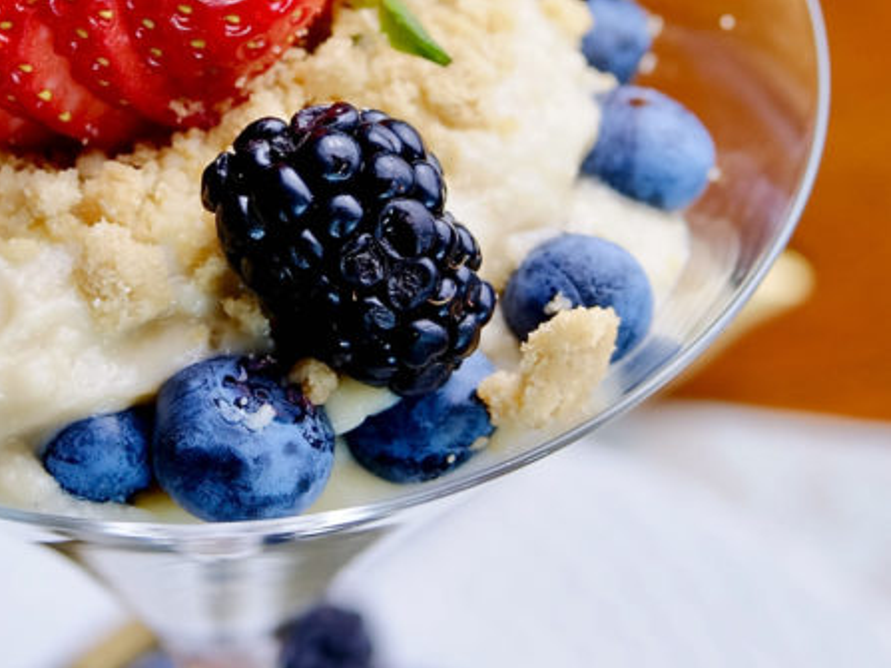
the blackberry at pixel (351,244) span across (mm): 17
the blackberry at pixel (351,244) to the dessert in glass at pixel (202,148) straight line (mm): 24
